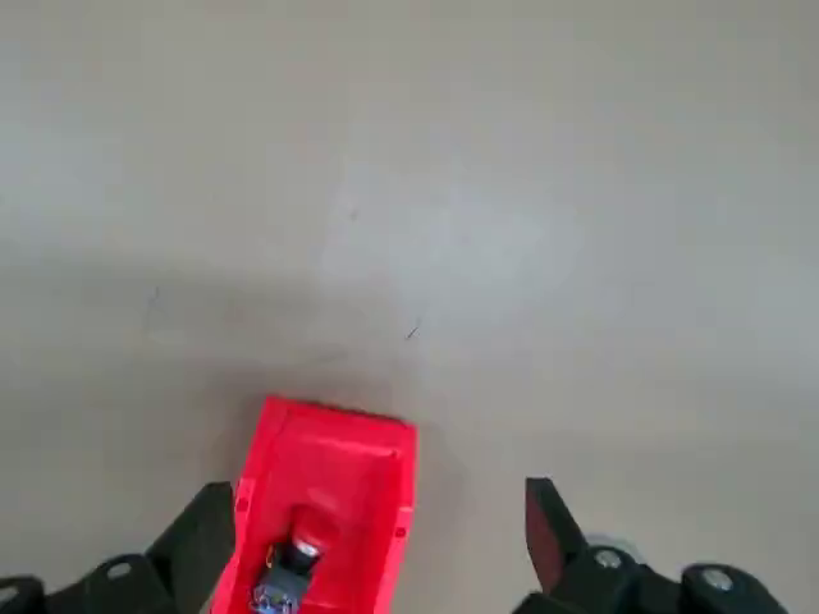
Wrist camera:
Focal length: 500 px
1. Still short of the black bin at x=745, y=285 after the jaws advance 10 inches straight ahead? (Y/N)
I can't see the black bin here.
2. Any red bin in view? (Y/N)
Y
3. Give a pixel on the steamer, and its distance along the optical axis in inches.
I don't see any steamer in this image.
